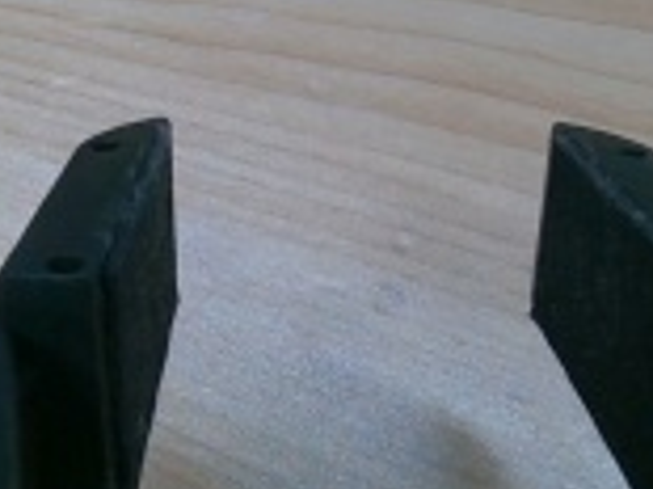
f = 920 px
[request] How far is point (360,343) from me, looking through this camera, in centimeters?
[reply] Somewhere near 13.5 centimeters.
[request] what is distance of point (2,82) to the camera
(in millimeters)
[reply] Maybe 157 millimeters.
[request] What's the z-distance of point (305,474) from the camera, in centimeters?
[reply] Point (305,474) sits about 12.5 centimeters away.
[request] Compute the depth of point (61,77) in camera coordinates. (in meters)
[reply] Roughly 0.158 meters.
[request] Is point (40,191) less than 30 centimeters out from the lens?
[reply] yes
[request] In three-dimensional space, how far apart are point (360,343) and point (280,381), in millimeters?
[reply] Roughly 13 millimeters in a straight line.
